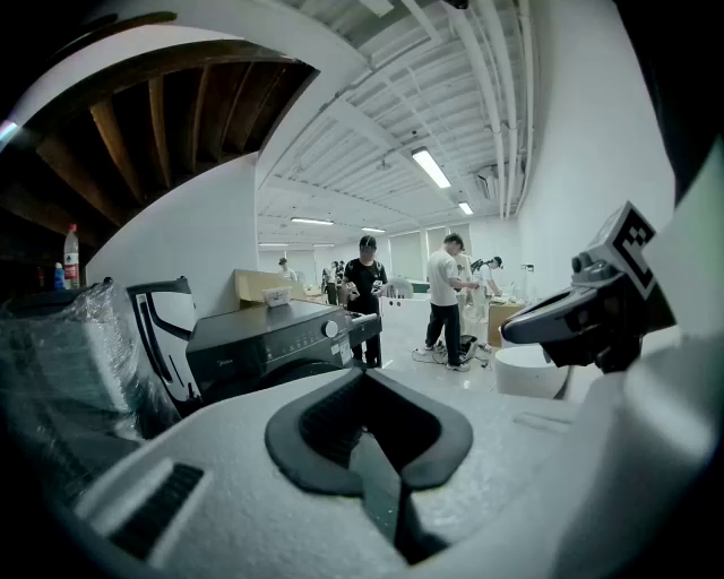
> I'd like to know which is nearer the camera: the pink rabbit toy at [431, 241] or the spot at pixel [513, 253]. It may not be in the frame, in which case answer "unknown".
unknown
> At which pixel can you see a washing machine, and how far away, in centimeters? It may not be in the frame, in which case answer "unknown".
[278, 338], 52 cm
